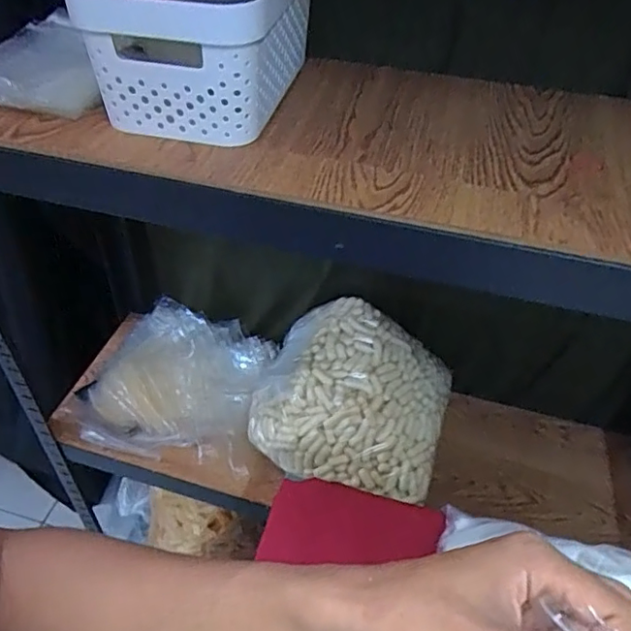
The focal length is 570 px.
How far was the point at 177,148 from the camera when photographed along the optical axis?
522mm

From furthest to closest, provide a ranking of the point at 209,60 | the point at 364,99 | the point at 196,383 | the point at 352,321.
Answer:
1. the point at 196,383
2. the point at 352,321
3. the point at 364,99
4. the point at 209,60

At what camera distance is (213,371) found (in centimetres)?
88.8

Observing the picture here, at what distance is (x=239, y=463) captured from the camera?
835mm

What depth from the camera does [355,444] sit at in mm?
718

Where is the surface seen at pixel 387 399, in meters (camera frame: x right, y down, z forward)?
(0.093, 0.110, 0.741)

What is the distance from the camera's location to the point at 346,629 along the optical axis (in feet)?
0.79

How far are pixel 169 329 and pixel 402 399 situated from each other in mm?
435

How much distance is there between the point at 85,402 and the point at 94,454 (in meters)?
0.09

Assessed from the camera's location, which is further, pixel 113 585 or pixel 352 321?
pixel 352 321

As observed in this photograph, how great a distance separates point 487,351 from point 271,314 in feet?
1.14

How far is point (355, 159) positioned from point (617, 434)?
2.288 ft

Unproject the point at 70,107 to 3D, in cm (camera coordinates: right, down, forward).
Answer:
(-24.1, -20.4, 54.9)

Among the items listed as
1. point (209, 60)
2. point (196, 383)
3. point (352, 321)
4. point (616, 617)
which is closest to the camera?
point (616, 617)

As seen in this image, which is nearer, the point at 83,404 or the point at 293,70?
the point at 293,70

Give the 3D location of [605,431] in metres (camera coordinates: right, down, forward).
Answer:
(0.469, 0.189, 0.938)

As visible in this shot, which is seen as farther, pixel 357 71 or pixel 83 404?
pixel 83 404

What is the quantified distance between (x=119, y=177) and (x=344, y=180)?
19.6 centimetres

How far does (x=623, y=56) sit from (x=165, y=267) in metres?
0.68

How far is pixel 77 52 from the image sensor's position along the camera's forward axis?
0.55 meters

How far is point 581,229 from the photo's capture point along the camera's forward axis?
1.476ft

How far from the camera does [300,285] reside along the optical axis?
87.2 cm

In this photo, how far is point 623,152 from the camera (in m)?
0.55
